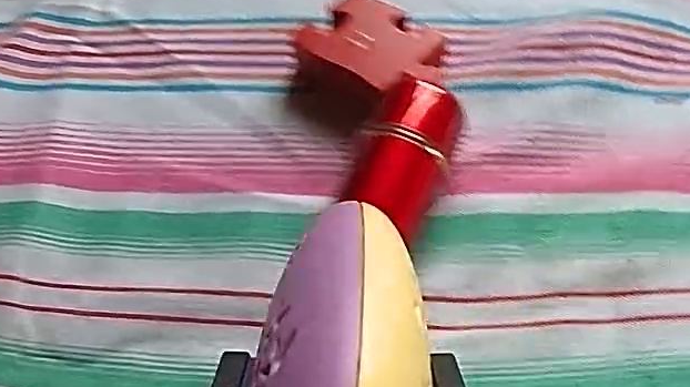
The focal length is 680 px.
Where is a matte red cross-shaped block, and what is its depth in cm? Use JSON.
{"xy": [354, 60], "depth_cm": 19.9}
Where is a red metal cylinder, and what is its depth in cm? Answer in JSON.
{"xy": [397, 174], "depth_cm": 16.9}
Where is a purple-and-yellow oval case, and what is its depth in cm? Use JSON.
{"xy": [342, 365], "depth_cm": 8.6}
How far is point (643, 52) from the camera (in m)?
0.21
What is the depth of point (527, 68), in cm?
21.1
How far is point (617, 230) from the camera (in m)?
0.18
